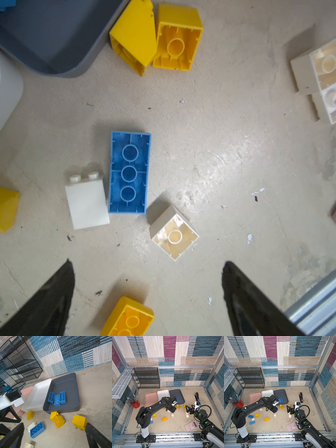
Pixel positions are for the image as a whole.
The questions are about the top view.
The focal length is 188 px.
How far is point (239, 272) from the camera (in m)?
0.080
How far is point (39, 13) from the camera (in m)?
0.142
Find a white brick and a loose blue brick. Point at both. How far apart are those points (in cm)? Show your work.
White brick: at (87, 204), depth ≈ 16.0 cm
Loose blue brick: at (128, 172), depth ≈ 15.7 cm
Gap across the image ≈ 4.4 cm
Depth gap = 16.0 - 15.7 = 0.3 cm
Straight-line distance = √(gap across the image² + depth gap²) = √(4.4² + 0.3²) = 4.4 cm
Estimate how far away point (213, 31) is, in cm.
16.0
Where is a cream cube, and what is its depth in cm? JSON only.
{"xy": [174, 233], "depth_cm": 16.8}
